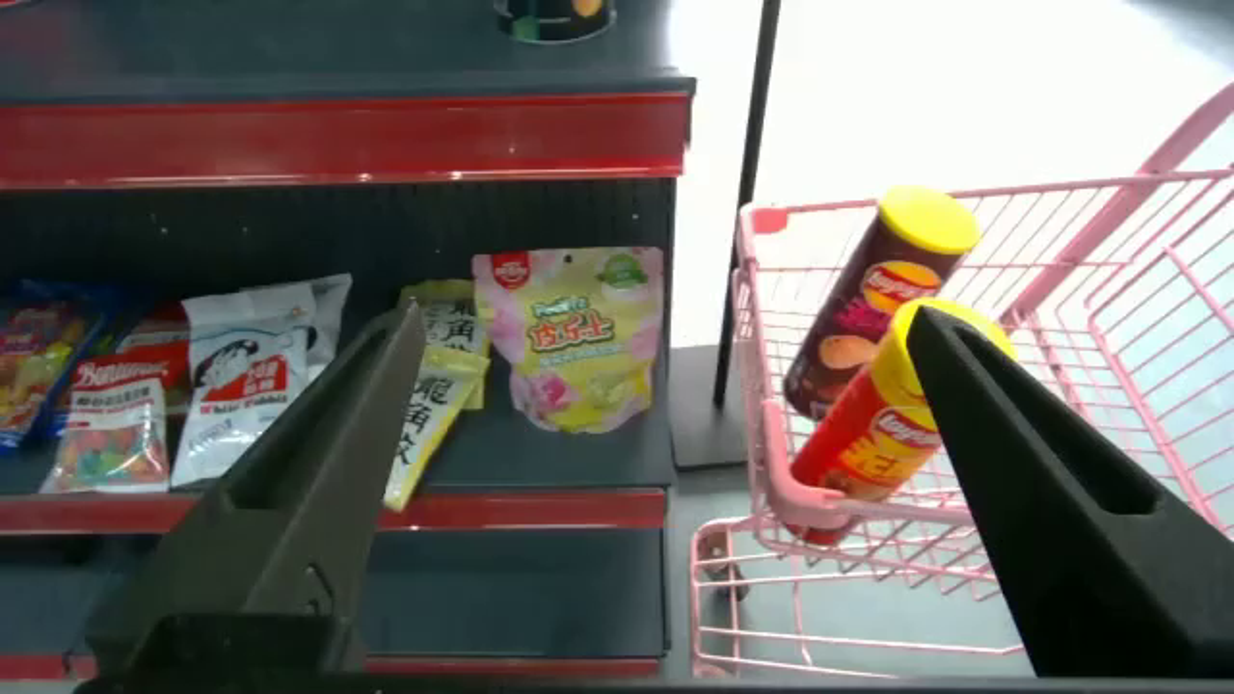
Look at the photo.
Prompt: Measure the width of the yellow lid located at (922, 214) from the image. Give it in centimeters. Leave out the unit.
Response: 6.4

